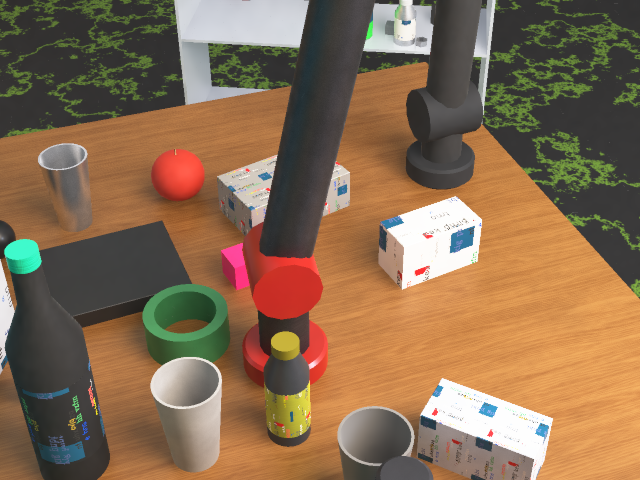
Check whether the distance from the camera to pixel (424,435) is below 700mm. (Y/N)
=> N.
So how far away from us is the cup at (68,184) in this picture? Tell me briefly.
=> 1350mm or so.
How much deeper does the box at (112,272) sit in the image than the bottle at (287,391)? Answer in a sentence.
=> The gap is 258mm.
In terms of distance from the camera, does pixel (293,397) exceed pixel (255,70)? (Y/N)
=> N.
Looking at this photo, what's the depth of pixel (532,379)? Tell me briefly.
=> 1177mm.
